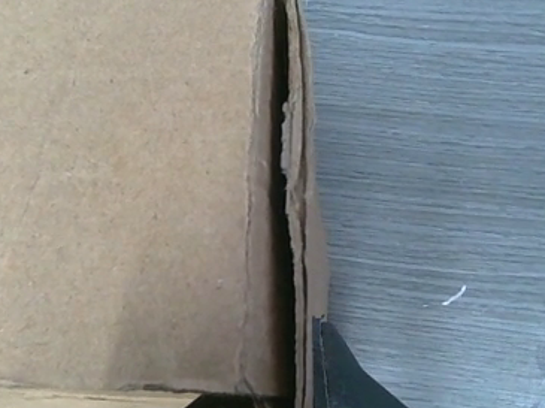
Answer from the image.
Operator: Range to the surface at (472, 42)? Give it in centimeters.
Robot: The surface at (472, 42) sits about 25.2 centimeters away.
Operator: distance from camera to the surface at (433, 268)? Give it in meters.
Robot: Looks like 0.243 meters.
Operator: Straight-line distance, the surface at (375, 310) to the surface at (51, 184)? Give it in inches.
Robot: It's about 6.9 inches.
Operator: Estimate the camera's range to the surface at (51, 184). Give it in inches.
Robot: Its depth is about 3.8 inches.
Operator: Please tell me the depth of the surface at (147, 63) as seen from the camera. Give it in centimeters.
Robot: Around 10.2 centimeters.
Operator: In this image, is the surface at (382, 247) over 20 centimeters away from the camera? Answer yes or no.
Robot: yes
